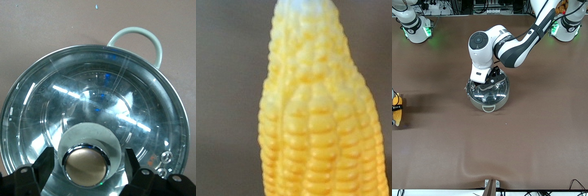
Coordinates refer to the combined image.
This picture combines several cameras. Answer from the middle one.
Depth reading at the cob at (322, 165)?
95 millimeters
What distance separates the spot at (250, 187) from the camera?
177 millimeters
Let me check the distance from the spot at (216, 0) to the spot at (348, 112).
82 millimeters
